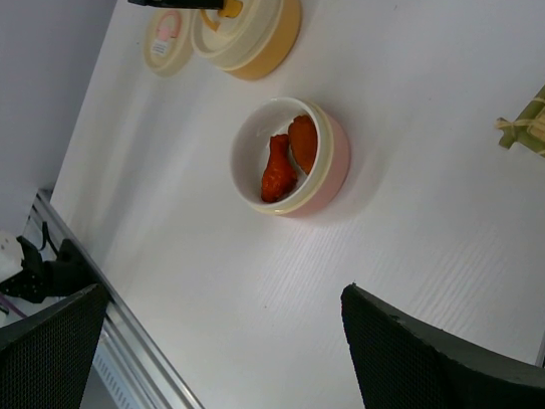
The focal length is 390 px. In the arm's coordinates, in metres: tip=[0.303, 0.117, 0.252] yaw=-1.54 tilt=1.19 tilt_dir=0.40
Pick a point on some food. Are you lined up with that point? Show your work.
Food: at (278, 178)
Spot straight below the gripper: (413, 299)
Gap right in the image: about -0.107 m
Gap up in the image: about 0.118 m
Image right, in the arm's axes = (cos(yaw), sin(yaw)) = (cos(-1.54), sin(-1.54)) = (0.031, -1.000)
Image up, in the arm's axes = (-sin(yaw), cos(yaw)) = (1.000, 0.031)
Move = gap right * image right + gap up * image up = -0.107 * (0.031, -1.000) + 0.118 * (1.000, 0.031) = (0.115, 0.111) m
New position = tip + move = (0.303, 0.117) + (0.115, 0.111) = (0.418, 0.228) m
Length of the move = sqrt(0.115^2 + 0.111^2) = 0.160 m
Lined up (within 0.02 m)? 0.160 >= 0.02, so no
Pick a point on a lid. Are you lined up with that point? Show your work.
Lid: at (227, 33)
Spot straight below the gripper: (413, 299)
Gap right in the image: about -0.146 m
Gap up in the image: about 0.280 m
Image right, in the arm's axes = (cos(yaw), sin(yaw)) = (cos(-1.54), sin(-1.54)) = (0.031, -1.000)
Image up, in the arm's axes = (-sin(yaw), cos(yaw)) = (1.000, 0.031)
Move = gap right * image right + gap up * image up = -0.146 * (0.031, -1.000) + 0.280 * (1.000, 0.031) = (0.275, 0.155) m
New position = tip + move = (0.303, 0.117) + (0.275, 0.155) = (0.578, 0.272) m
Length of the move = sqrt(0.275^2 + 0.155^2) = 0.316 m
Lined up (within 0.02 m)? 0.316 >= 0.02, so no
